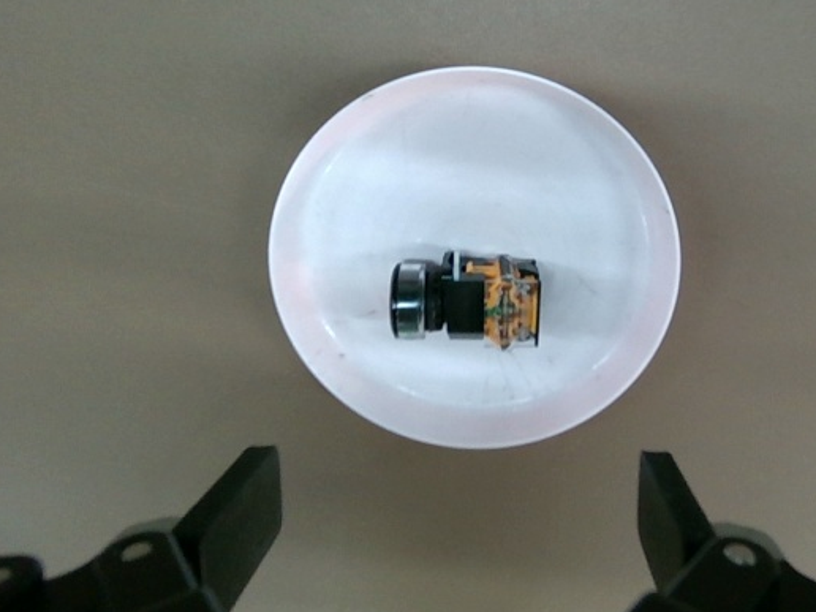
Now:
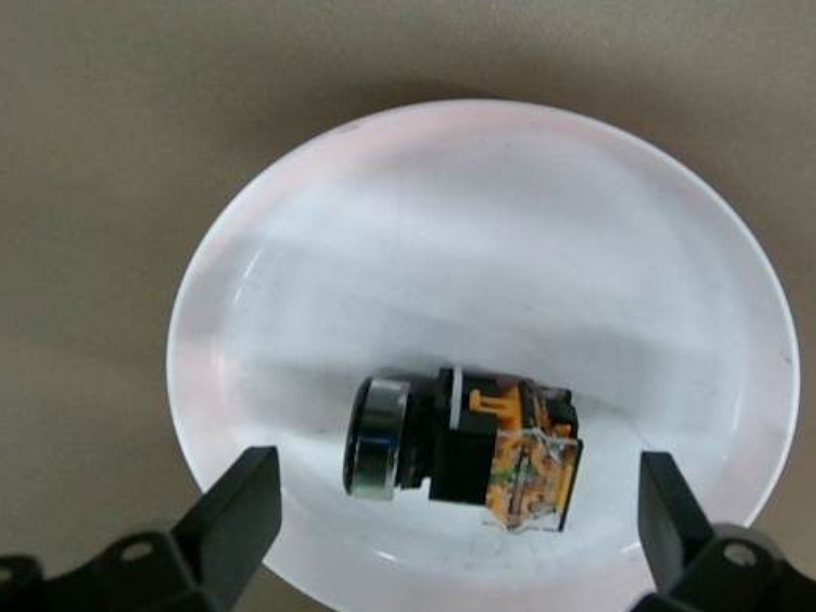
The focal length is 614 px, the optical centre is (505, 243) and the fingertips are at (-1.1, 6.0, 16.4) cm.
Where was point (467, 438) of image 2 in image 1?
[465, 286]
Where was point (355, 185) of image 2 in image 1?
[375, 135]
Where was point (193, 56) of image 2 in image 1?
[261, 68]
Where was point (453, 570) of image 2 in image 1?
[471, 398]
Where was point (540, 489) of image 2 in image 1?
[518, 318]
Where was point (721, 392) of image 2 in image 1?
[636, 249]
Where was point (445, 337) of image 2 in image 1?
[446, 232]
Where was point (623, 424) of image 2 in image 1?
[574, 278]
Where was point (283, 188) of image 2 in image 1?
[329, 144]
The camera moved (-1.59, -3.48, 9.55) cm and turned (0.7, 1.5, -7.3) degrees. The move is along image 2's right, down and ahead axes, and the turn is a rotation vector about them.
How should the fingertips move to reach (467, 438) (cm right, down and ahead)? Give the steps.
Match in image 1: (465, 286)
Lens distortion: small
Corrected for the turn = (465, 286) rotated by (-0.7, -1.5, 7.3) degrees = (443, 287)
Shift in y = 287 − 438 = -151 px
Pixels from centre = 287 − 243 = 44 px
Depth = (focal length × move down − pixels from centre × move ahead) / shift = (614 × (-3.48) − 44 × 9.55) / (-151) = (-2136.72 − 420.2) / (-151) = -2556.92 / (-151) = 16.9 cm
Right of the camera = (x − centre x) × depth / focal length = (467 − 505) × 16.9 / 614 = -1.0 cm
Down from the camera = (y − centre y) × depth / focal length = (438 − 243) × 16.9 / 614 = 5.4 cm
From the fingertips = (right, down, depth) − fingertips = (-1.0, 5.4, 16.9) − (-1.1, 6.0, 16.4) = (0.1, -0.6, 0.5) cm
Would the fingertips close on that exact spot? maybe
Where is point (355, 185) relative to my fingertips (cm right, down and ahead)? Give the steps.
Match in image 1: (375, 135)
Lens distortion: small
Corrected for the turn = (375, 135) rotated by (-0.7, -1.5, 7.3) degrees = (373, 125)
Shift in y = 125 − 185 = -60 px
Pixels from centre = 125 − 243 = -118 px
Depth = (focal length × move down − pixels from centre × move ahead) / shift = (614 × (-3.48) − (-118) × 9.55) / (-60) = (-2136.72 − (-1126.9)) / (-60) = -1009.82 / (-60) = 16.8 cm
Right of the camera = (x − centre x) × depth / focal length = (355 − 505) × 16.8 / 614 = -4.1 cm
Down from the camera = (y − centre y) × depth / focal length = (185 − 243) × 16.8 / 614 = -1.6 cm
From the fingertips = (right, down, depth) − fingertips = (-4.1, -1.6, 16.8) − (-1.1, 6.0, 16.4) = (-3.0, -7.6, 0.4) cm
Would the fingertips close on that exact spot? no
